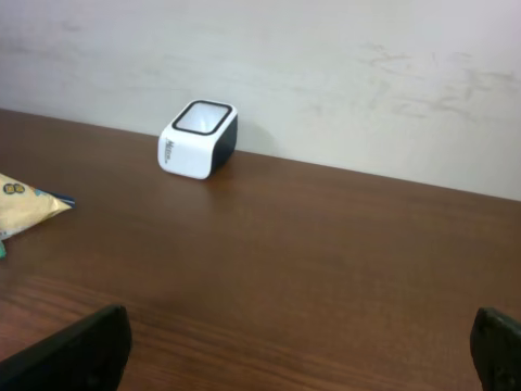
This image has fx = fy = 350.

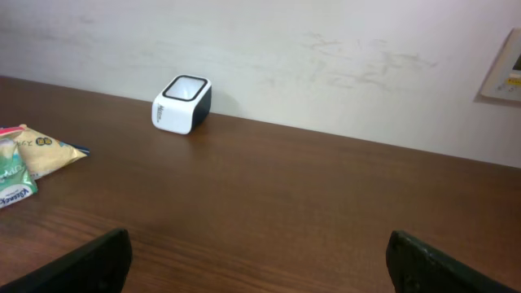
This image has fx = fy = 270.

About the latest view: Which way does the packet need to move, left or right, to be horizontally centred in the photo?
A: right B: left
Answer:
A
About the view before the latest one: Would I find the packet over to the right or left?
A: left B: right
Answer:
A
